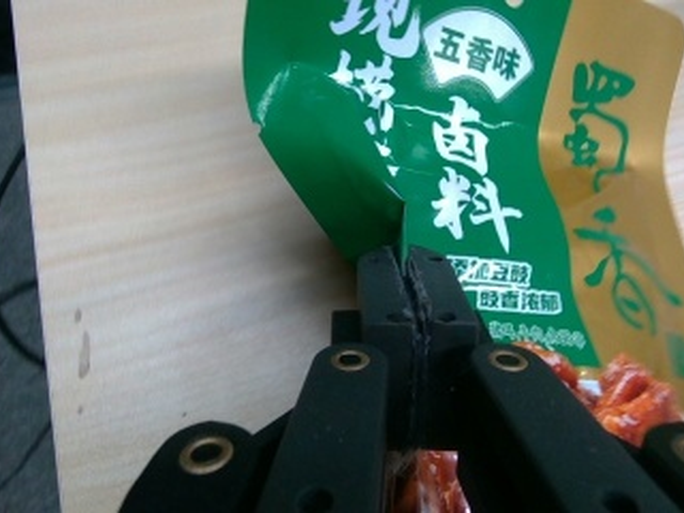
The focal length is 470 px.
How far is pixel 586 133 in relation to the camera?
168mm

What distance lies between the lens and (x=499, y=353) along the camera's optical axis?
7.3 cm

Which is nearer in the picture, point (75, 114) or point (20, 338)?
point (75, 114)

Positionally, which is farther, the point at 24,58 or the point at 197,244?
the point at 24,58

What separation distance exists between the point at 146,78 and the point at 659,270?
8.09 inches

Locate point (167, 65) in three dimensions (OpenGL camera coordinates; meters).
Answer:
(-0.071, 0.078, -0.191)

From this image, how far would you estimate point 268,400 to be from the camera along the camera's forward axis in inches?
5.29

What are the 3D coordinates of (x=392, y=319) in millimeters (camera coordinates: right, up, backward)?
(9, -11, -81)

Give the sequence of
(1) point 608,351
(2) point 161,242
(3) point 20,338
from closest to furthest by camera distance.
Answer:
(1) point 608,351 → (2) point 161,242 → (3) point 20,338

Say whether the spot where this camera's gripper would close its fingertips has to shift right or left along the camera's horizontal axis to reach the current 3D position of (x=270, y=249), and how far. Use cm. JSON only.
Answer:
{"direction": "left", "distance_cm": 3.8}

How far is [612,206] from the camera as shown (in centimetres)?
16.7

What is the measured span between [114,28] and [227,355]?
0.152 metres

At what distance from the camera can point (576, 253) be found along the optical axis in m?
0.156

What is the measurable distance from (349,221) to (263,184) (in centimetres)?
5.9

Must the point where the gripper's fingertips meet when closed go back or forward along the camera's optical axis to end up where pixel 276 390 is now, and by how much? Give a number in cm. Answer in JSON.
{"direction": "forward", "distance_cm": 2.3}

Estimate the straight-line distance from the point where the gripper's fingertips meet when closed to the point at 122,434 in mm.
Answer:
85

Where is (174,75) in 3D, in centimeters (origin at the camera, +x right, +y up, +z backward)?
(-6.7, 7.3, -18.9)

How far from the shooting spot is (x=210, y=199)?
0.165 meters

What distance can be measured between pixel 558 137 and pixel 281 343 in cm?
12.3

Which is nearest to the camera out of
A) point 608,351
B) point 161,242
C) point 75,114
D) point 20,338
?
point 608,351

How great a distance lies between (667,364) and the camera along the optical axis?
0.134 metres

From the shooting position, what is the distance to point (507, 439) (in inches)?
2.29

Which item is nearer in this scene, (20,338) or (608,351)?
(608,351)

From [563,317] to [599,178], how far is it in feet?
0.216

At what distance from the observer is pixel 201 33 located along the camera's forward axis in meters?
0.202

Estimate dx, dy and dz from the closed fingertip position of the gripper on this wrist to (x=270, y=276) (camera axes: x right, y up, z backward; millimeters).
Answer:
(-37, 1, -39)
